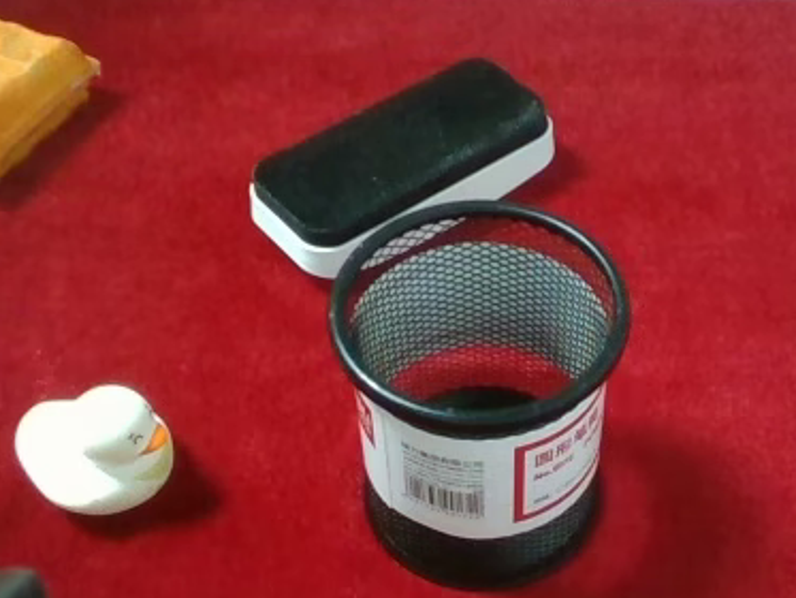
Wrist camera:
From the image, the width of the duck is estimated at 49 millimeters.
